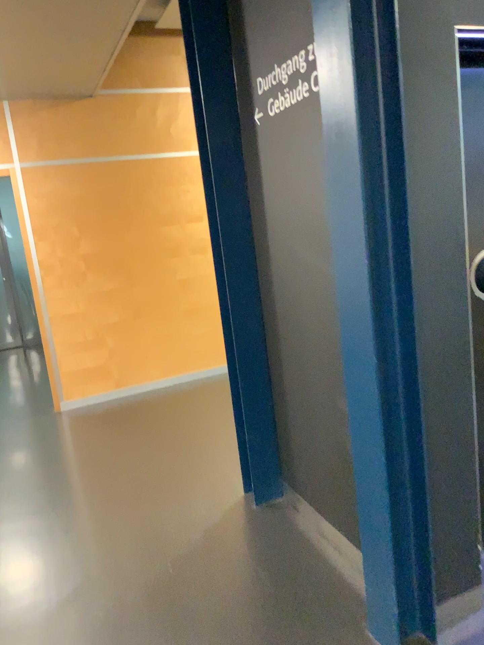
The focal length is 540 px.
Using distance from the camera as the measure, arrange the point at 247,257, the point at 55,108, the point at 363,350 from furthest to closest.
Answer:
the point at 55,108 → the point at 247,257 → the point at 363,350

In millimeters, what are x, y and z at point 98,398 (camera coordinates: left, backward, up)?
(1253, -4703, -727)

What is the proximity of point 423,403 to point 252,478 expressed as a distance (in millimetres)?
1257

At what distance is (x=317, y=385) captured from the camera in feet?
7.09

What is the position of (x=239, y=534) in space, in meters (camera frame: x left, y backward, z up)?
(0.01, -2.43, -1.00)

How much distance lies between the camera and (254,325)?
259 cm

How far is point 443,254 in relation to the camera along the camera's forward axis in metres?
1.63

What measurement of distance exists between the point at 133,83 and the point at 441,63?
3627 mm

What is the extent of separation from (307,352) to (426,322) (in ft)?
2.06

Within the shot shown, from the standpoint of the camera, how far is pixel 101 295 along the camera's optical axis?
4.70 m

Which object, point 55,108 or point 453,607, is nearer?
point 453,607

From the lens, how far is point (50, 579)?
7.48 feet

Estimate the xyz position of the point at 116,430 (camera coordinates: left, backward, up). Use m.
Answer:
(0.91, -3.89, -0.84)

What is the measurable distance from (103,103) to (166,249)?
52.5 inches

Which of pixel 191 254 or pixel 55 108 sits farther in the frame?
pixel 191 254

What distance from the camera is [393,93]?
1.49 meters

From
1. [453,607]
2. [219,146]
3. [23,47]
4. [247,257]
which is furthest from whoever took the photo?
[23,47]

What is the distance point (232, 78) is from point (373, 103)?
1.04 metres

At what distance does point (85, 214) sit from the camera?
180 inches

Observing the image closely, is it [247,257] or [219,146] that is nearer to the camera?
[219,146]

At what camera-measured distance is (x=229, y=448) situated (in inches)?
132

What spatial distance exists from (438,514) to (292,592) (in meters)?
0.65

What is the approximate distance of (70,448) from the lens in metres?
3.66
